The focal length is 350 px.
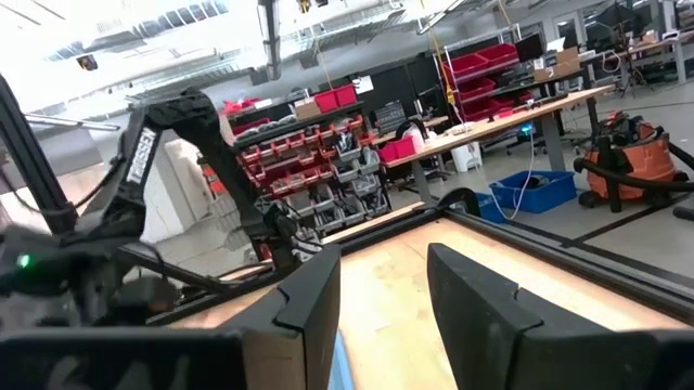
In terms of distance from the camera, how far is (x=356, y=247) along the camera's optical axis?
76.0 cm

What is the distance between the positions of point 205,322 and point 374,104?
412.4cm

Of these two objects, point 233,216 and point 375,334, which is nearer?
point 375,334

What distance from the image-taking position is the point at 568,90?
3.341m

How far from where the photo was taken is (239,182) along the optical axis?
673 millimetres

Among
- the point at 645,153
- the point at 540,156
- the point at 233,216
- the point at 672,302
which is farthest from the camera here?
the point at 540,156

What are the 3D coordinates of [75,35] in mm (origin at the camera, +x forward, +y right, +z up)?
(3257, -2558, 1502)

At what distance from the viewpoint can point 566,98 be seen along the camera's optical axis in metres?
2.614

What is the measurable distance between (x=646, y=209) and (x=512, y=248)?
216.7 cm

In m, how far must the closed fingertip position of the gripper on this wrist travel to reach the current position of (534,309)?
0.051

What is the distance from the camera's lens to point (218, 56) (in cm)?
441.7

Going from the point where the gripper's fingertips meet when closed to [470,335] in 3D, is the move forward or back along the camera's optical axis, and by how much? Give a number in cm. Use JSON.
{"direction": "back", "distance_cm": 3.3}

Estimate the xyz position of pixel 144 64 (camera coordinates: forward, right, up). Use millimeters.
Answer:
(4052, -2372, 1526)

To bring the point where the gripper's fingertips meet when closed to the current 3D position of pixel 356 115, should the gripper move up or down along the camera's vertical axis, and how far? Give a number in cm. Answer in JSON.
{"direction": "up", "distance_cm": 53.3}

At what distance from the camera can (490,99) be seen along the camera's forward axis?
3.587 metres

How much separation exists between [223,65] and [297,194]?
297.7 cm

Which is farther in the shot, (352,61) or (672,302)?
(352,61)

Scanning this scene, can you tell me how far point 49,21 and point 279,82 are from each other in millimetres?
2423

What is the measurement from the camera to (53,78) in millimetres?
3648

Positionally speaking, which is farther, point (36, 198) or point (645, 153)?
point (645, 153)

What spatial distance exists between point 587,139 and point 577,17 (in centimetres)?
249.1

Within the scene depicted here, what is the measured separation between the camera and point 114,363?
36mm

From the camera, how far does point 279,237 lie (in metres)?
0.735

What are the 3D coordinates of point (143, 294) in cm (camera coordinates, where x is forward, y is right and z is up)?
(39.4, -23.2, -11.2)

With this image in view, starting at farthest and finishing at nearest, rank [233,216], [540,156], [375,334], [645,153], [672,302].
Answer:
[540,156] → [233,216] → [645,153] → [375,334] → [672,302]

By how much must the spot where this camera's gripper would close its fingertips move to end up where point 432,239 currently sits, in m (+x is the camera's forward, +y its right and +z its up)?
(0.576, 0.152, -0.068)

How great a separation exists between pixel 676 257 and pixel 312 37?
410.1 cm
